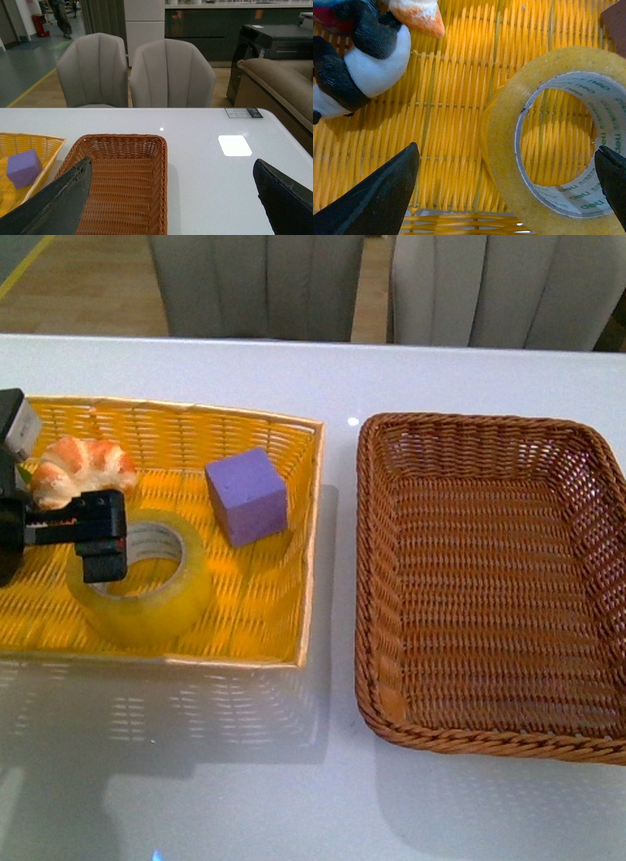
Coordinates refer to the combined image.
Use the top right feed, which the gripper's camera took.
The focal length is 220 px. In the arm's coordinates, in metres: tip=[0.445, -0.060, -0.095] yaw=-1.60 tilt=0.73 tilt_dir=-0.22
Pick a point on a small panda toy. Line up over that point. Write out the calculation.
Small panda toy: pixel (367, 67)
Going straight down, the gripper lands at: (496, 151)
Gap right in the picture ≈ -0.072 m
Gap up in the picture ≈ 0.045 m
Picture right, in the arm's axes = (cos(yaw), sin(yaw)) = (cos(-1.60), sin(-1.60)) = (-0.029, -1.000)
Picture up, in the arm's axes = (-sin(yaw), cos(yaw)) = (1.000, -0.029)
Move = gap right · picture right + gap up · picture up = -0.072 · (-0.029, -1.000) + 0.045 · (1.000, -0.029) = (0.047, 0.071) m
Goal = tip + move = (0.445, -0.060) + (0.047, 0.071) = (0.492, 0.011) m
Distance to move = √(0.047² + 0.071²) = 0.085 m
Lined up before moving (within 0.02 m)? 0.085 ≥ 0.02, so no
